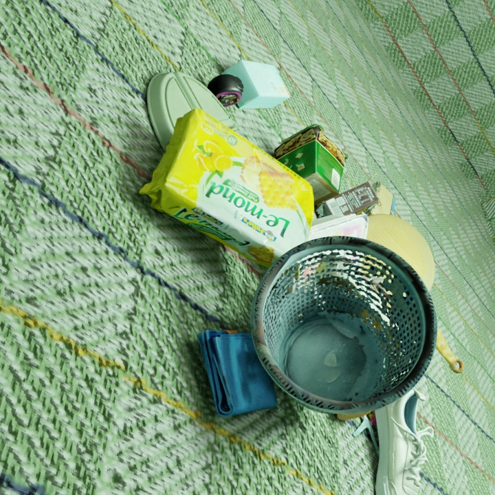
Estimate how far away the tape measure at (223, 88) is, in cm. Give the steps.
Edges: (214, 77), (236, 103)
Real size across the line of sight ≈ 5.9 cm
Size in the image = sqrt((236 - 214)^2 + (103 - 77)^2) = 34 px
Focal length ≈ 630 px
Depth = focal length * real size / size in the image = 630 * 5.9 / 34 = 109.3 cm
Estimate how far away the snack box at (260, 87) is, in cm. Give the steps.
Edges: (223, 72), (289, 97)
Real size across the line of sight ≈ 13.8 cm
Size in the image = sqrt((289 - 223)^2 + (97 - 72)^2) = 71 px
Depth = focal length * real size / size in the image = 630 * 13.8 / 71 = 122.5 cm
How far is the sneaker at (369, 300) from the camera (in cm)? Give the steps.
Edges: (363, 253), (364, 347)
Real size across the line of sight ≈ 14.7 cm
Size in the image = sqrt((364 - 363)^2 + (347 - 253)^2) = 94 px
Depth = focal length * real size / size in the image = 630 * 14.7 / 94 = 98.5 cm
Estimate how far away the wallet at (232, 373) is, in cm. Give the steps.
Edges: (219, 330), (241, 414)
Real size across the line of sight ≈ 10.7 cm
Size in the image = sqrt((241 - 219)^2 + (414 - 330)^2) = 87 px
Depth = focal length * real size / size in the image = 630 * 10.7 / 87 = 77.5 cm
